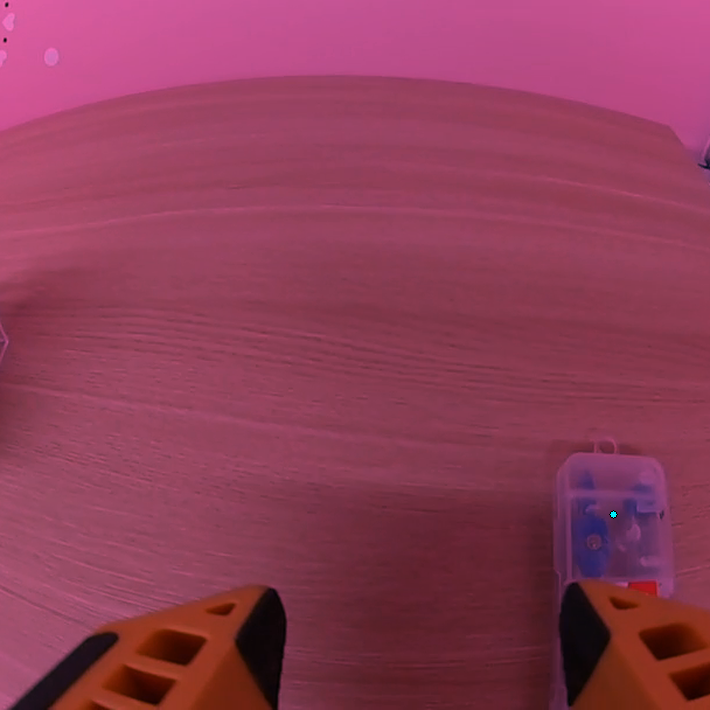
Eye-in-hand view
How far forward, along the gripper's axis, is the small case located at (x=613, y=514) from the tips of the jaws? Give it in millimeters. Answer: ~51 mm.
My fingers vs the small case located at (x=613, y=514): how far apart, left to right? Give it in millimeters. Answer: 63 mm to the right.
